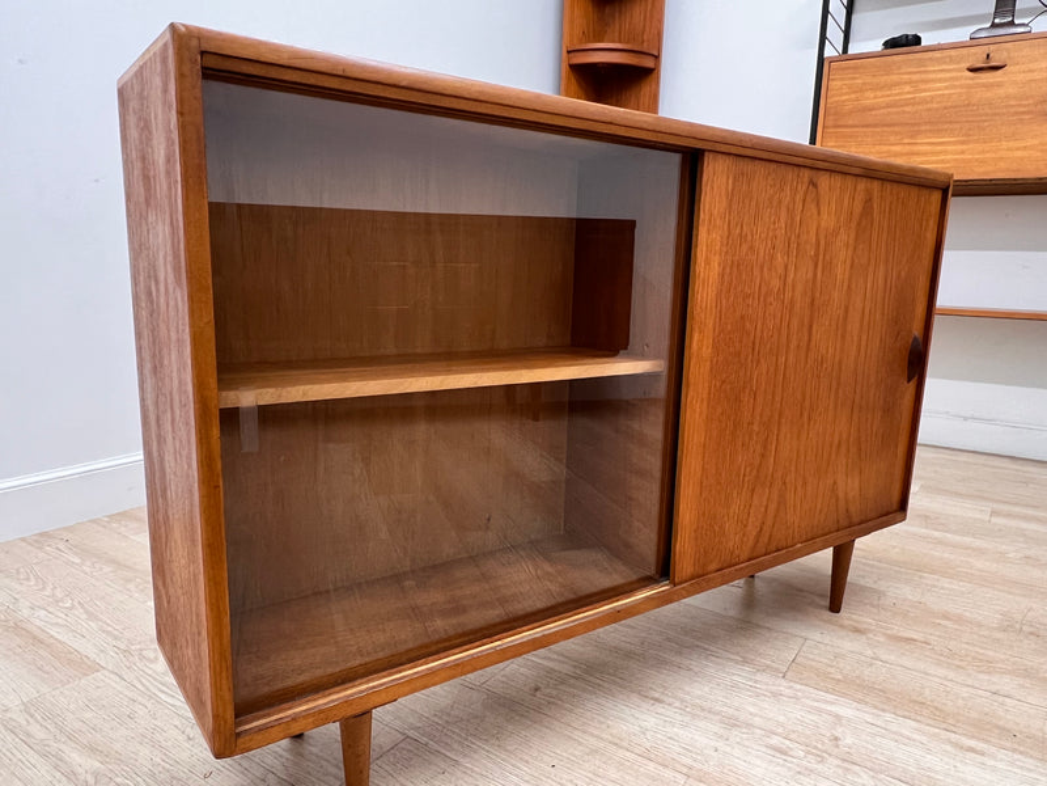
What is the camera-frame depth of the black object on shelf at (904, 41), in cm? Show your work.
Edge pixels: (881, 44), (922, 39)
Actual size parallel to the image plane ≈ 10.2 cm
Size in pixels = √((922 − 881)² + (44 − 39)²) = 41 px
Focal length ≈ 710 px
Depth = focal length × actual size / size in pixels = 710 × 10.2 / 41 = 176.6 cm
